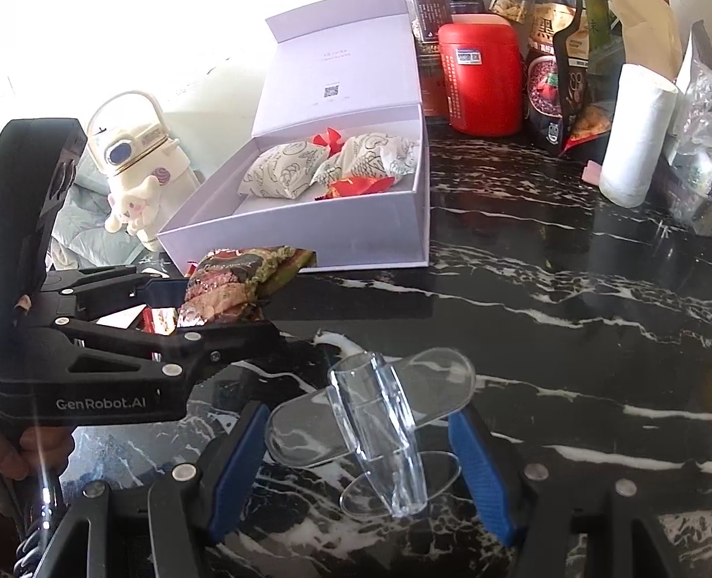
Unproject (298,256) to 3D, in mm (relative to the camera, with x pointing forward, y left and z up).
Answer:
(183, 32, 18)

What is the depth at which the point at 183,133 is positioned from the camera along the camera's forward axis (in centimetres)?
82.7

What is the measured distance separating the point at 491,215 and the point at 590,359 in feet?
0.489

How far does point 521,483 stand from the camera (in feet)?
0.208

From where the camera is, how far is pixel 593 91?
288mm

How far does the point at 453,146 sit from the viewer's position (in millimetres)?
374

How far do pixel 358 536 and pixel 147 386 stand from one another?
0.110 metres

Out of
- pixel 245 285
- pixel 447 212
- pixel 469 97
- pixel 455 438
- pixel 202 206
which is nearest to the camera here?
pixel 455 438

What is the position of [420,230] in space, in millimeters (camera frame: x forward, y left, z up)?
(213, -42, 39)

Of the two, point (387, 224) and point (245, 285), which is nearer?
point (245, 285)

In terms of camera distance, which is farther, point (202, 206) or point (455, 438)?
point (202, 206)

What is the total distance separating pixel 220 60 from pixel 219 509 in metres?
0.890

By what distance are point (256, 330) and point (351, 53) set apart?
433 mm

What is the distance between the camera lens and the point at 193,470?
2.67 inches

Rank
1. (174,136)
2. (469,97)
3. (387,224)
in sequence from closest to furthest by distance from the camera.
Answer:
1. (387,224)
2. (469,97)
3. (174,136)

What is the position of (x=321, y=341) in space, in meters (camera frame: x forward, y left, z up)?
(0.205, 0.021, -0.033)

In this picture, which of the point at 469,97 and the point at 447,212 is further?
the point at 469,97

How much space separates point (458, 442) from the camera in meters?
0.097

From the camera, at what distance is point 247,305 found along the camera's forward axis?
154mm

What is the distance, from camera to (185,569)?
0.038 metres

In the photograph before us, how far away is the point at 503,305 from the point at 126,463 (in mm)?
278

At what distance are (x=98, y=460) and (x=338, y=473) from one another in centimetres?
19.6

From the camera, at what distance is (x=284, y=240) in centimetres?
23.8
